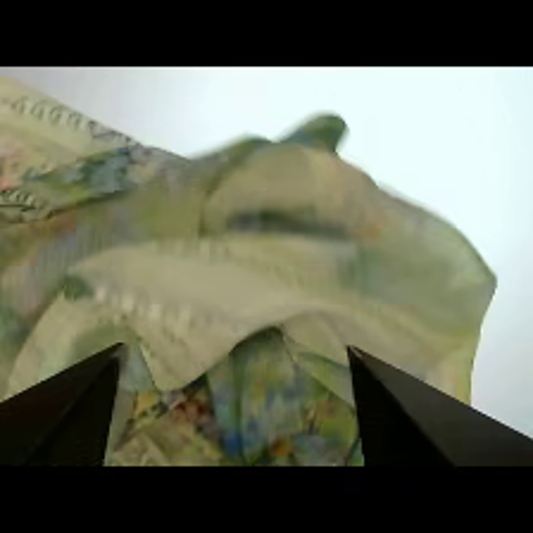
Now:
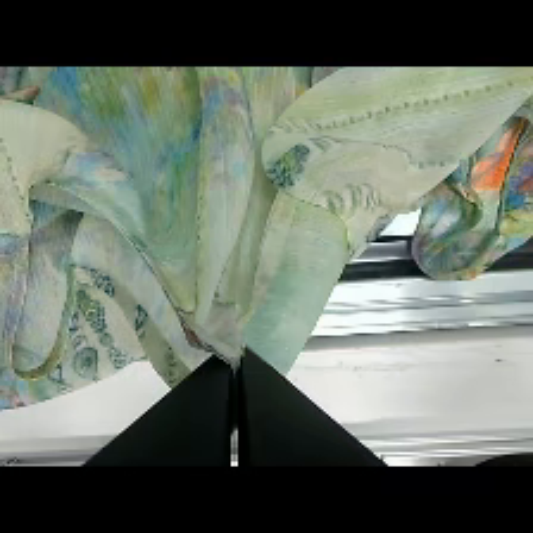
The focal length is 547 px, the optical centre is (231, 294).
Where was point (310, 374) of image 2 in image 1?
out of view
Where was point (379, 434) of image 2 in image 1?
out of view
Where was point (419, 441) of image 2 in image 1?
out of view
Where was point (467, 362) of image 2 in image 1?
out of view
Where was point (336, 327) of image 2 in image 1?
out of view
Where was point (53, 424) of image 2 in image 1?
out of view
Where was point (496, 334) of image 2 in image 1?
out of view
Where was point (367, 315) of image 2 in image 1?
out of view
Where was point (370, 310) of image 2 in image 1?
out of view
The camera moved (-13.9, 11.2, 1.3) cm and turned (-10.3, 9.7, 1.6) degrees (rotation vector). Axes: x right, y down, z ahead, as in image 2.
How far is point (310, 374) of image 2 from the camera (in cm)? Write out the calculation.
Match in image 1: out of view, so can't triangulate
Depth by eye ≈ 37.1 cm
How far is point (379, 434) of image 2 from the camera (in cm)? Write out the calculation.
Match in image 1: out of view, so can't triangulate
Depth by eye ≈ 38.8 cm
